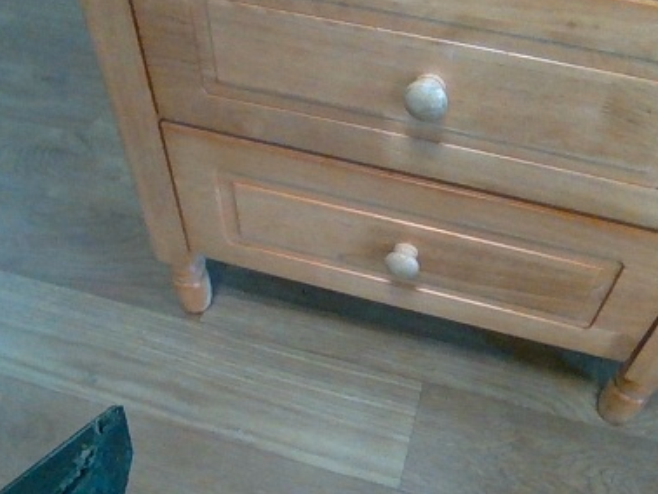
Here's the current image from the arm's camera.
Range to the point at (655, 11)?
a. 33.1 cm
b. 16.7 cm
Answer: a.
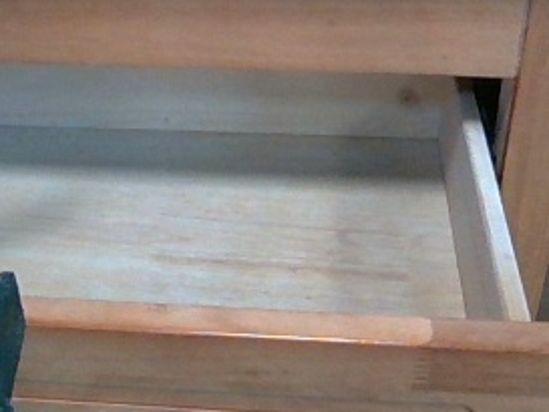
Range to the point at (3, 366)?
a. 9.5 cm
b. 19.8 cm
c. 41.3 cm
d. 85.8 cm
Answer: a.
